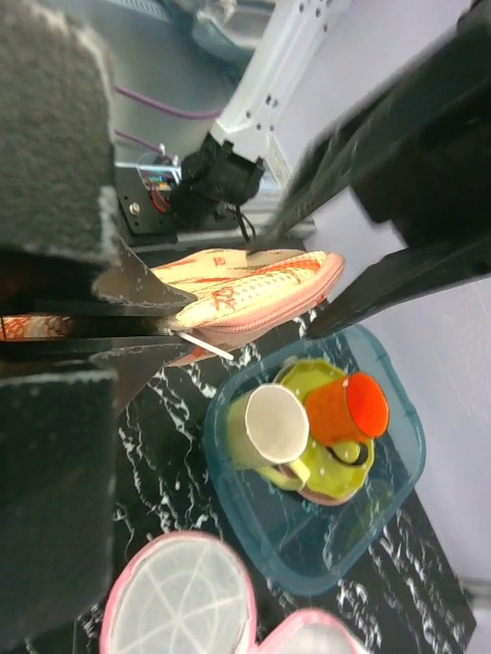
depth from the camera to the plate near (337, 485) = 0.545 m.
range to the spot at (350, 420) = 0.496 m.
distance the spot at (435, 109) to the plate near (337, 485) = 0.498 m.
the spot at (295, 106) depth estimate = 0.773 m.
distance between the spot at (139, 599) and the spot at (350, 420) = 0.297 m.
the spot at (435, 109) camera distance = 0.148 m.
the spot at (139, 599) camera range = 0.370 m.
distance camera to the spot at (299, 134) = 0.778 m.
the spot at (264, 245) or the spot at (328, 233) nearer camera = The spot at (264, 245).
